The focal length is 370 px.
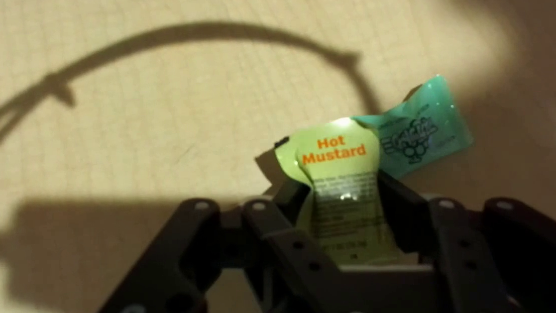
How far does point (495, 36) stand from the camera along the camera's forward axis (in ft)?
0.655

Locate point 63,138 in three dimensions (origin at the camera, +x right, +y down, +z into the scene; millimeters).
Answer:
(-101, -9, 172)

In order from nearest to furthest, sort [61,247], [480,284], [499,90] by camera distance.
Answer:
1. [480,284]
2. [61,247]
3. [499,90]

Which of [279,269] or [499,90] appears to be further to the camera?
[499,90]

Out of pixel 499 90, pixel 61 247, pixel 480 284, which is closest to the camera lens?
pixel 480 284

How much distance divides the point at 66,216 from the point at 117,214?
0.022m

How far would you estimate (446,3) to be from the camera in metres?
0.203

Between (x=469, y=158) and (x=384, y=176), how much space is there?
0.053 meters

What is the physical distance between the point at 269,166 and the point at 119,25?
10.7 cm

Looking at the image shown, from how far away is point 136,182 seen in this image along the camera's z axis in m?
0.170

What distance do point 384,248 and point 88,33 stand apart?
17.5 cm

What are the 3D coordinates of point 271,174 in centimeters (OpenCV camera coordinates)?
(-0.3, 0.8, 17.5)

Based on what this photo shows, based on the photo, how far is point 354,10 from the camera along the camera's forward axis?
19.9 centimetres

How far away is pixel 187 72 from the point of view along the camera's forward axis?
0.184 metres

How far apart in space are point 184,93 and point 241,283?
0.094 metres

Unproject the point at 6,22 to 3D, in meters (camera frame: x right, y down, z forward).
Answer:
(-0.137, -0.068, 0.183)

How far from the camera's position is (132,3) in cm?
19.1

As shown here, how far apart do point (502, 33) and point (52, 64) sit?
0.234 m

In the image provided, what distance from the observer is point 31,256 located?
0.521 ft

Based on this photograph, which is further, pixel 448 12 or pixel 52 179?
pixel 448 12

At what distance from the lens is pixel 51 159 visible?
169mm

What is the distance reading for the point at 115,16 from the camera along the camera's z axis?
189mm

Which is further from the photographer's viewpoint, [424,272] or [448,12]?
[448,12]
